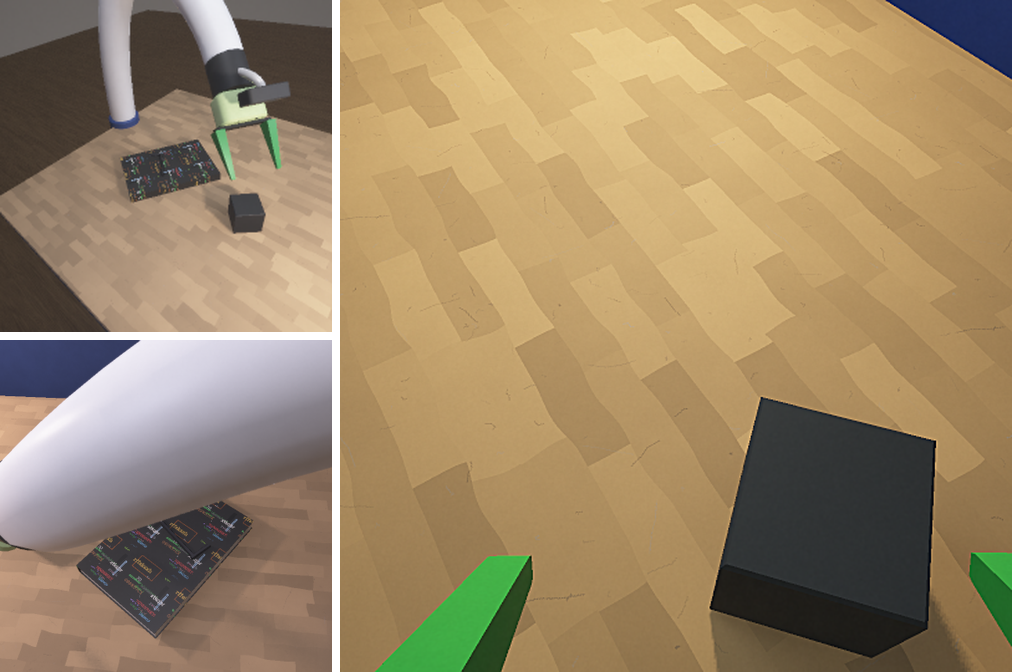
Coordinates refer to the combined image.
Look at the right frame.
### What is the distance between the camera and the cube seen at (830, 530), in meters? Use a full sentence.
The camera sees the cube seen at (830, 530) at a depth of 0.155 meters.

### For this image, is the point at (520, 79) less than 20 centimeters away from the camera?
No

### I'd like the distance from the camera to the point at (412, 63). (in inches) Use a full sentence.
The depth of the point at (412, 63) is 14.2 inches.

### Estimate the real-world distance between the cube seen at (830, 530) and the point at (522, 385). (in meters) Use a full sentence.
Measured in 3D, the distance from the cube seen at (830, 530) to the point at (522, 385) is 0.132 meters.

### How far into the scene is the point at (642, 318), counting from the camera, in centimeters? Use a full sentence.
The distance between the lens and the point at (642, 318) is 25.5 centimeters.

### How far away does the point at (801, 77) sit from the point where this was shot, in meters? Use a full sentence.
In camera coordinates, the point at (801, 77) has a depth of 0.358 meters.

